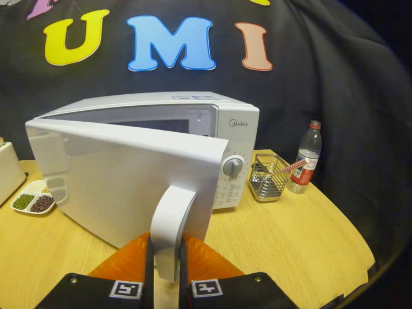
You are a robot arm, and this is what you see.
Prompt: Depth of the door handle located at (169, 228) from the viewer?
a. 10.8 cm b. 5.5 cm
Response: a. 10.8 cm

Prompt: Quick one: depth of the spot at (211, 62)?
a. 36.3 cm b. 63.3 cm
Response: b. 63.3 cm

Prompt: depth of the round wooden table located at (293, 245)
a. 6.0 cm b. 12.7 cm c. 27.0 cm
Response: c. 27.0 cm

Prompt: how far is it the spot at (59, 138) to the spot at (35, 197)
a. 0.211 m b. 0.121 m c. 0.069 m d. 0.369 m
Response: d. 0.369 m

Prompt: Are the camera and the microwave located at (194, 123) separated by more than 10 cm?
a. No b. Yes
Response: b. Yes

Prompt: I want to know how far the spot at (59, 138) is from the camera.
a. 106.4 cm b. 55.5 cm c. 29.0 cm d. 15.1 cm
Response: d. 15.1 cm

